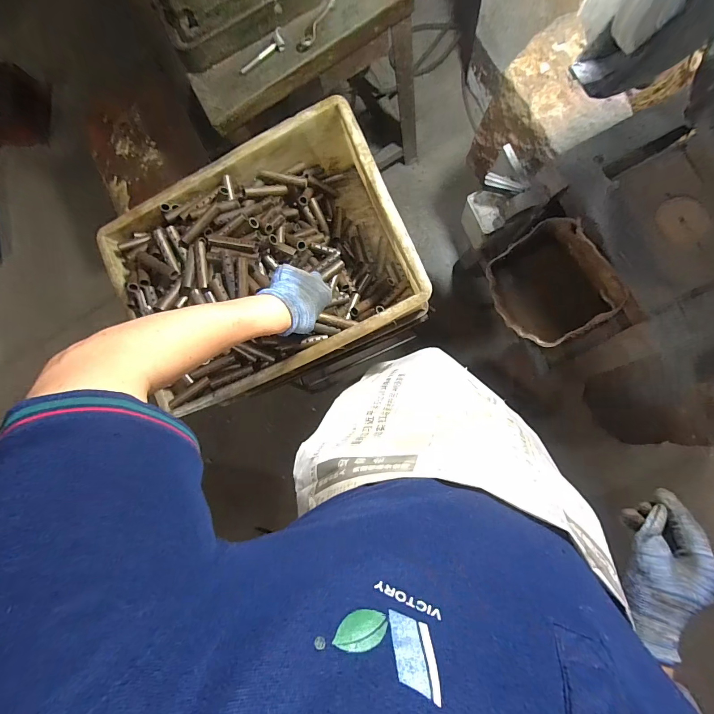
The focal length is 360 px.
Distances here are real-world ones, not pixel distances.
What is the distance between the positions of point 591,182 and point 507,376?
2.670 ft

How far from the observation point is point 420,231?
1375mm

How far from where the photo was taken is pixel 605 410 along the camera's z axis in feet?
2.60

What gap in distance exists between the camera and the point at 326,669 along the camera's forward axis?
0.14 metres

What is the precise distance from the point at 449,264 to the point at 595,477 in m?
0.84

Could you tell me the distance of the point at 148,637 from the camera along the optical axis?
133mm

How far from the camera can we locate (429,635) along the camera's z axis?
0.521ft

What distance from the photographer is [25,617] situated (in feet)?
0.41

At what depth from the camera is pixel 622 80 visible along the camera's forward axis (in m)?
0.45

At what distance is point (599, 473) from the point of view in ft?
3.61

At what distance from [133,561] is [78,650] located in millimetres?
38

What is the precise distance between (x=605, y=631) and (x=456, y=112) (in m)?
1.56

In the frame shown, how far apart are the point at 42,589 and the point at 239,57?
0.98 metres

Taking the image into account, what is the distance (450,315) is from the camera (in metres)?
1.36

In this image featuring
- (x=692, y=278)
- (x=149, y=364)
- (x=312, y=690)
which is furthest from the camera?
(x=692, y=278)

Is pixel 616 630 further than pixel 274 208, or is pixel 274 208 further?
pixel 274 208

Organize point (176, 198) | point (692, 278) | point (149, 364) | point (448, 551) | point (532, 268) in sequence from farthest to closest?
point (532, 268), point (176, 198), point (692, 278), point (149, 364), point (448, 551)

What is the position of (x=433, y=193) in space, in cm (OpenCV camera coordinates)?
(28.0, -60.0, 131.6)

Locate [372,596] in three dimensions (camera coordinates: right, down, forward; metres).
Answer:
(0.008, 0.115, 0.172)

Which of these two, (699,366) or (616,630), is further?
(699,366)

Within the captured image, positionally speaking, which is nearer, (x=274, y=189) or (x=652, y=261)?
(x=652, y=261)

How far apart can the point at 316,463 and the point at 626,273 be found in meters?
0.53

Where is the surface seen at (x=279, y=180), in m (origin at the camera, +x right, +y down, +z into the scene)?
(-0.128, -0.292, 0.595)
